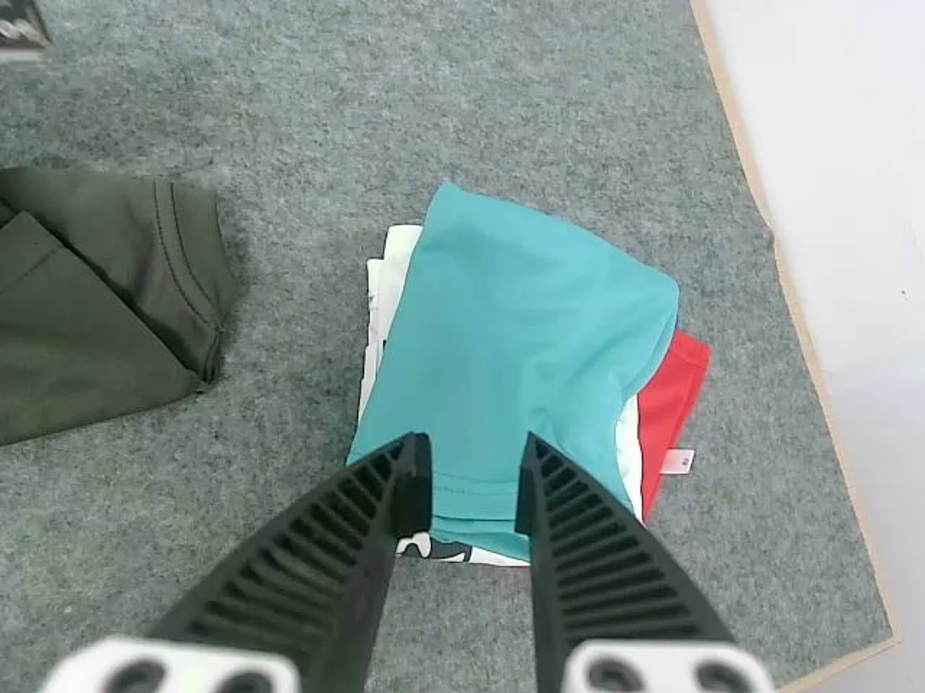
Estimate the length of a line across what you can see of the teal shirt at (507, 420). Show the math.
Physical size: about 16.4 cm
Opposite edges: (469, 542), (570, 223)
Size in the image = sqrt((570 - 469)^2 + (542 - 223)^2) = 335 px
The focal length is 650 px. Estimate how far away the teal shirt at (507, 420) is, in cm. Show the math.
Depth = focal length * physical size / size in the image = 650 * 16.4 / 335 = 31.8 cm
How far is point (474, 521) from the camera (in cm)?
28.7
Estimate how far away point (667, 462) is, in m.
0.35
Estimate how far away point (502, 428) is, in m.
0.30
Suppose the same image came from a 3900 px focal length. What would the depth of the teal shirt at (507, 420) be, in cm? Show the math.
Depth = focal length * physical size / size in the image = 3900 * 16.4 / 335 = 190.9 cm
